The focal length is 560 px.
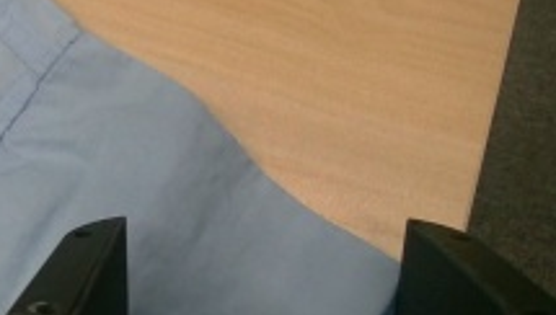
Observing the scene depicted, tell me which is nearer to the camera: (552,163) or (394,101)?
(394,101)

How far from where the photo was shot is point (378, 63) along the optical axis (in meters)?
0.145

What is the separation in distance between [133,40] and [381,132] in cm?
6.5

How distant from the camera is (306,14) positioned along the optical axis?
5.92 inches

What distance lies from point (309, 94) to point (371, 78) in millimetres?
16

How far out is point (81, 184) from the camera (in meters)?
0.122

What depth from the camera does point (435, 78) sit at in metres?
0.144

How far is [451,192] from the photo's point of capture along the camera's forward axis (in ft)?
0.427

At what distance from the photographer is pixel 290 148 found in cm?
13.1

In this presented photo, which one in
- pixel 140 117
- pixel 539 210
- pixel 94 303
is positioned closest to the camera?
pixel 94 303

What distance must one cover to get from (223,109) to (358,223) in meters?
0.041

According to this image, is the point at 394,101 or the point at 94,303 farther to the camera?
the point at 394,101

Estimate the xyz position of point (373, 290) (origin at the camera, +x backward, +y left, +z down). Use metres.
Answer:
(-0.117, -0.019, 0.028)

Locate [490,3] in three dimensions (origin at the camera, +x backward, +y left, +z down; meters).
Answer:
(-0.157, -0.054, -0.039)

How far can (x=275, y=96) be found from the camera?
13.8 centimetres

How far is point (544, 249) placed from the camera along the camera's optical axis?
856 millimetres

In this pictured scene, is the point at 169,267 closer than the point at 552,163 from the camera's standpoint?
Yes

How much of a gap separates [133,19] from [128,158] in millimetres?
41

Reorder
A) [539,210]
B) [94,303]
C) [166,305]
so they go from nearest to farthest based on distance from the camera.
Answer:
[94,303] < [166,305] < [539,210]

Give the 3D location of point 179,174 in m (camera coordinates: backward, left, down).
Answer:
(-0.125, 0.022, 0.004)

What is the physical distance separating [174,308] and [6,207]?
4.4 centimetres

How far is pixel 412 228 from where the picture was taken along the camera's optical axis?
0.311 feet
